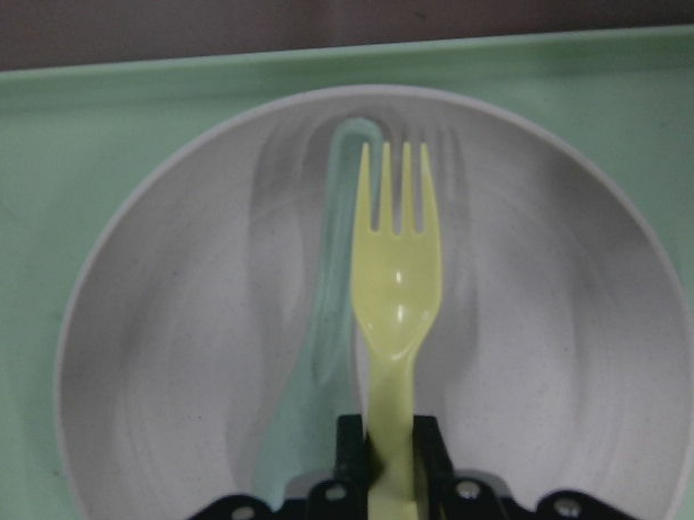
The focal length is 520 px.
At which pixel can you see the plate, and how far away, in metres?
[549, 330], 0.181 metres

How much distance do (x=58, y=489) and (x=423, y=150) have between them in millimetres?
181

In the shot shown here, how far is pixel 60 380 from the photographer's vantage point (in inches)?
6.42

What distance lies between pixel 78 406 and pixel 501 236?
0.151 metres

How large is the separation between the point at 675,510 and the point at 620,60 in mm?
154

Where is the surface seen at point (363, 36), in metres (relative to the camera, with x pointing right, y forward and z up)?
(0.006, 0.180, 0.077)

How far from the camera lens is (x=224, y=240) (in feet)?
0.590

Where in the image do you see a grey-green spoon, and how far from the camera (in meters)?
[323, 330], 0.178 meters

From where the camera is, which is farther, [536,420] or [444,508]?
[536,420]

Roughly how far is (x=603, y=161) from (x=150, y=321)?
16.5cm

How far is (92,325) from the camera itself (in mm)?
168

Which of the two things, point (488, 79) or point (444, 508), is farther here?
point (488, 79)

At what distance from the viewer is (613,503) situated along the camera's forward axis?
0.179 m

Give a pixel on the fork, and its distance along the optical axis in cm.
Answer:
[397, 285], 15.8 cm

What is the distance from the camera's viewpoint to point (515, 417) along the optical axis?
0.184 m

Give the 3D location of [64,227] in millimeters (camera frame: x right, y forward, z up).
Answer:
(-101, 186, 11)

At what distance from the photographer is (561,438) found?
184 mm

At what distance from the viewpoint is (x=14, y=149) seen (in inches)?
7.24

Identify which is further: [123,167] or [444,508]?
[123,167]

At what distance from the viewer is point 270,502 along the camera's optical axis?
0.608ft
